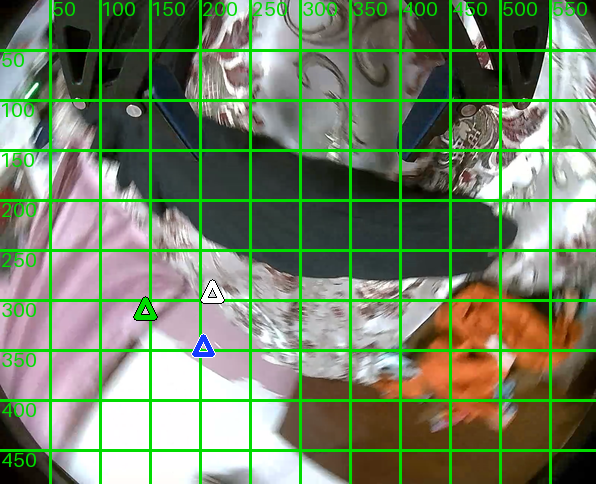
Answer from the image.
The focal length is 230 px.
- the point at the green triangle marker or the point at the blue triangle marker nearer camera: the point at the green triangle marker
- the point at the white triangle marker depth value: 83cm
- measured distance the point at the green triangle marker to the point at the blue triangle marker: 37cm
